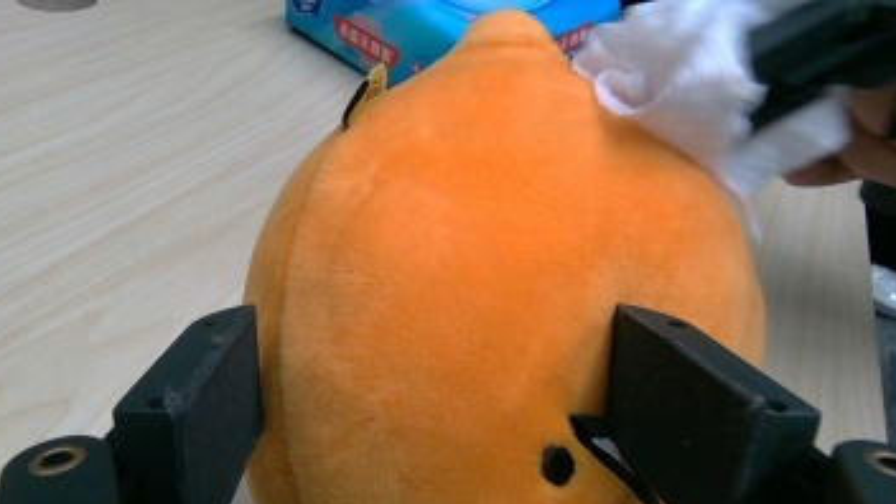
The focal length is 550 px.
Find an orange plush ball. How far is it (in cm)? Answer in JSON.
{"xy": [487, 215], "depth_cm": 10.8}
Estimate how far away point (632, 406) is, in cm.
8.7
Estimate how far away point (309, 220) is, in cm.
9.4
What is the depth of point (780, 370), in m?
0.217
